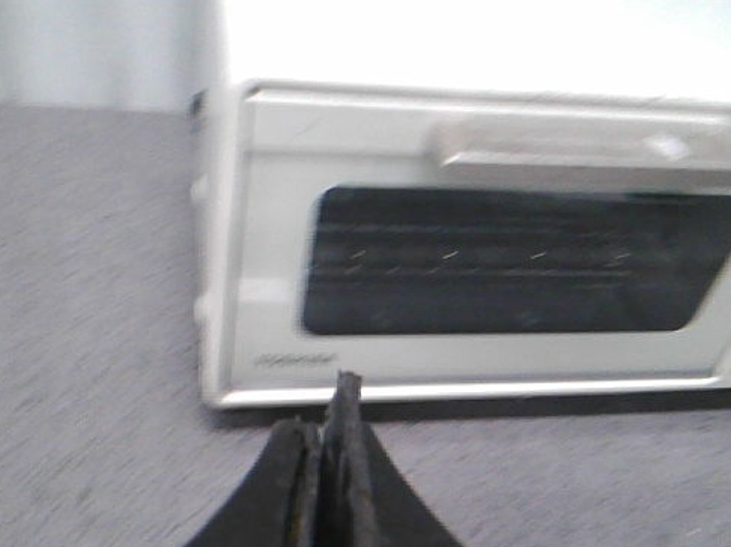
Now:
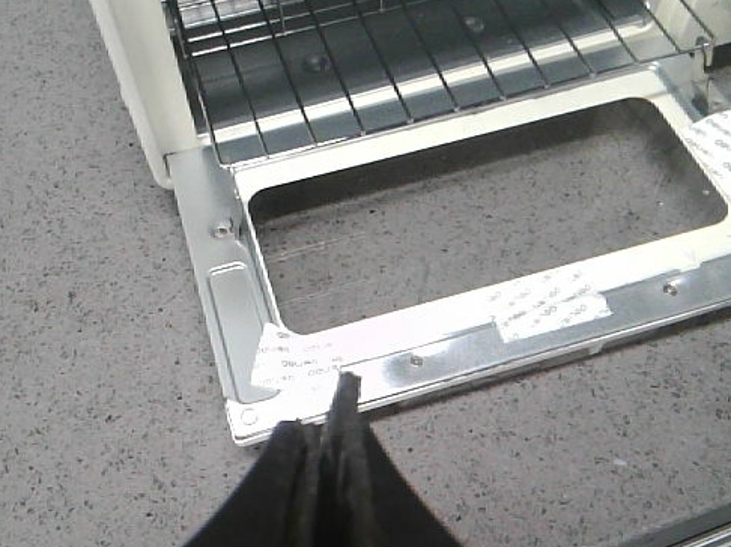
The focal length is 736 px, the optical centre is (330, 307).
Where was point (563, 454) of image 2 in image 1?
out of view
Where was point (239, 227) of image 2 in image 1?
hidden
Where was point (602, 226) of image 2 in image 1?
[638, 537]
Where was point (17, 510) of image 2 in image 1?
out of view
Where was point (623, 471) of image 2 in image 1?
out of view
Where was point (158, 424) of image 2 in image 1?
out of view
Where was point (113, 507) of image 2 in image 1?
out of view
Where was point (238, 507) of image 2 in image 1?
on the gripper
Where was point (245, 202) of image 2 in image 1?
hidden
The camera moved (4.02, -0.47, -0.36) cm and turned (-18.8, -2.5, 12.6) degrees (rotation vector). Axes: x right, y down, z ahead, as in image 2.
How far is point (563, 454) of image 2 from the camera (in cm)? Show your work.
Same point in image 1: out of view, so can't triangulate
Depth by eye ≈ 32.6 cm
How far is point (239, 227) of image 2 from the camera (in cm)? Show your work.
Same point in image 1: hidden, so can't triangulate
Depth by eye ≈ 35.4 cm
